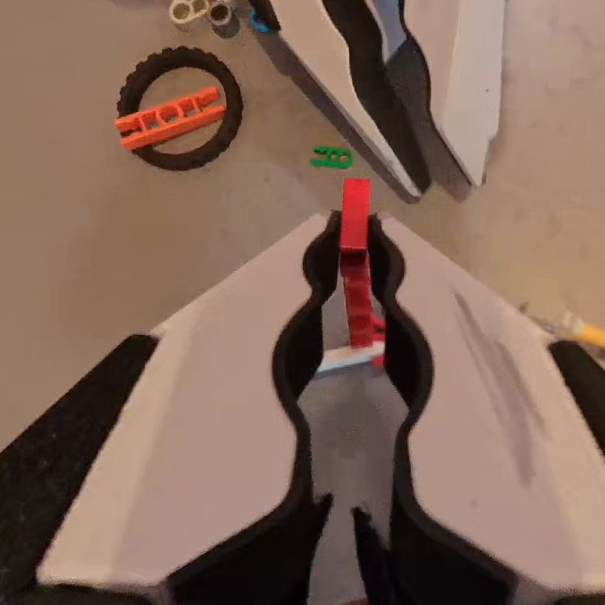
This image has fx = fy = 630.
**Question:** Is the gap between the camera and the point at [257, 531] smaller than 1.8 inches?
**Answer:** No.

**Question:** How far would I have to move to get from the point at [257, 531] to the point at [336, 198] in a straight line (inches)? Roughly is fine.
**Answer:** The distance is about 6 inches.

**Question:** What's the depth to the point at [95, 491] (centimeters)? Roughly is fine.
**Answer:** Close to 8 centimeters.

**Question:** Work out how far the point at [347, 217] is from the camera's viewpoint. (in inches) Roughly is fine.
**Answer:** The point at [347, 217] sits about 5 inches away.

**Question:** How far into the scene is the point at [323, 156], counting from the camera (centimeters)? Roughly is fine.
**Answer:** It's roughly 22 centimeters from the lens.

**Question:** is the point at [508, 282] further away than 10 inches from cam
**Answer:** No.

